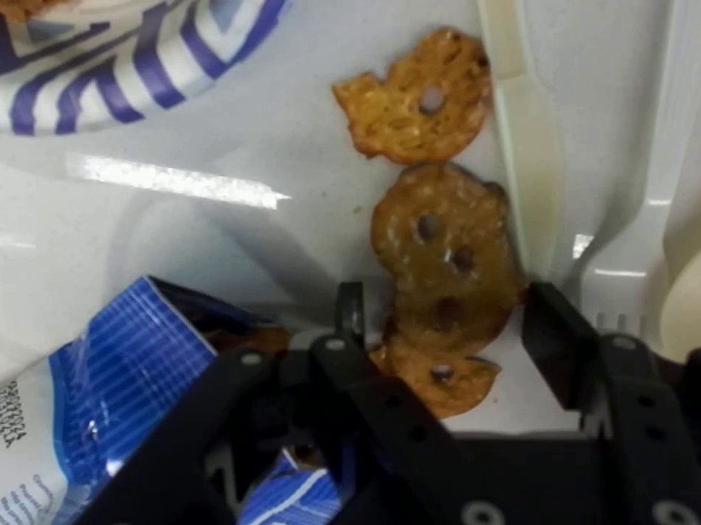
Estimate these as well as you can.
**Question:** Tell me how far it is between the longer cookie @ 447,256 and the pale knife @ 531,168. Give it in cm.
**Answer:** 3.5 cm.

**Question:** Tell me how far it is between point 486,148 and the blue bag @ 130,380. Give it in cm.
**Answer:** 11.4 cm.

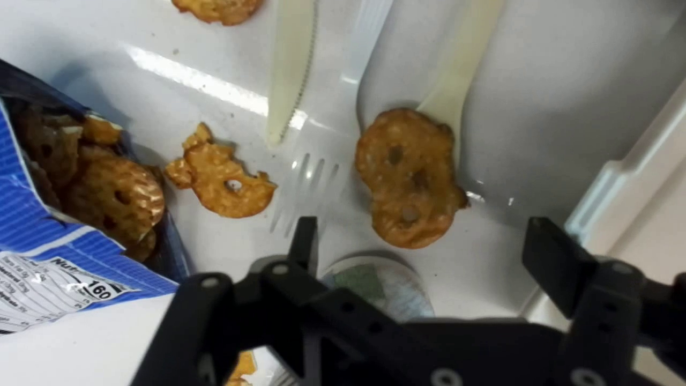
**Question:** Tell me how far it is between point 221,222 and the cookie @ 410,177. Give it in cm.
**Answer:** 9.5 cm.

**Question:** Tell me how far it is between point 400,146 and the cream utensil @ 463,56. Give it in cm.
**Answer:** 4.2 cm.

